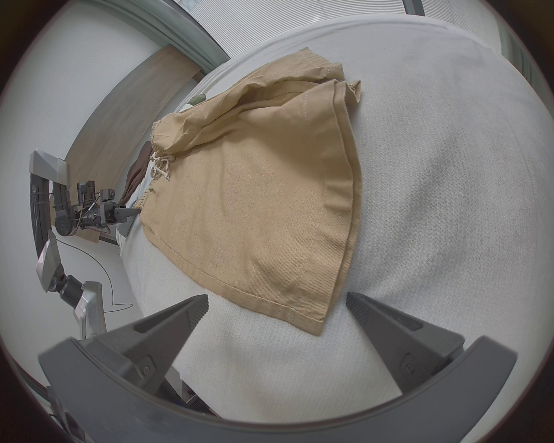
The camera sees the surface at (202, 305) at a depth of 8cm.
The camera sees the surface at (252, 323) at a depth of 9cm.
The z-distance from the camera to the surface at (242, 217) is 13cm.
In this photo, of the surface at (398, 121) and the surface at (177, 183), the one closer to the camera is the surface at (398, 121).
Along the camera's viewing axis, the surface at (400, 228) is 7cm out.
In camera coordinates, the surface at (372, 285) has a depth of 7cm.
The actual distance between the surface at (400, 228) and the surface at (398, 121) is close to 8cm.
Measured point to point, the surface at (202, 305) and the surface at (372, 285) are 10cm apart.
